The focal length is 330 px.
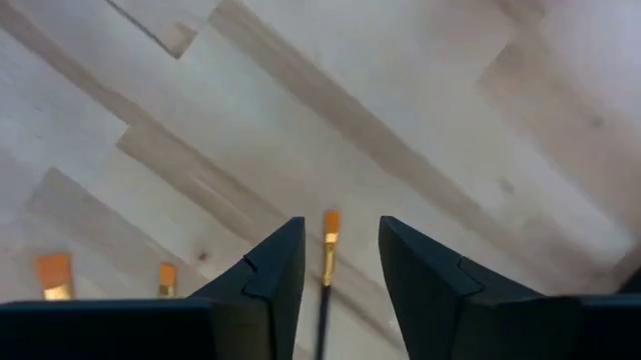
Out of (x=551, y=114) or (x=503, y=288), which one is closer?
(x=503, y=288)

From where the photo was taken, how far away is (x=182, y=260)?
183mm

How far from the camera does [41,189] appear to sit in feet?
0.577

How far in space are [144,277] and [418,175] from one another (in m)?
0.164

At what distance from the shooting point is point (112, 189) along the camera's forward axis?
177mm

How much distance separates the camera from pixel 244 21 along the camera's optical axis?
6.50 inches

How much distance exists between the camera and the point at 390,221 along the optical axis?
101 millimetres

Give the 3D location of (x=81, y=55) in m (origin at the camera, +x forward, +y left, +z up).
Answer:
(0.166, 0.122, 0.063)

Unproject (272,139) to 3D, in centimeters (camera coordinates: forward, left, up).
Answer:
(17.4, 2.5, 2.0)

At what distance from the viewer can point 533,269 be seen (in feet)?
0.612

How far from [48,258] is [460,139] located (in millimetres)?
238

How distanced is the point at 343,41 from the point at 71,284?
20.2cm

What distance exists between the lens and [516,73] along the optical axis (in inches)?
6.73

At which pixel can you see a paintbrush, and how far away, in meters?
(328, 262), 0.183 meters

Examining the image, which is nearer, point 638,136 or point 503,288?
point 503,288

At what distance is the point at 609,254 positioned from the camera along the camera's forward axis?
0.610ft

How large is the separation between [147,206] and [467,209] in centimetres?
17.7
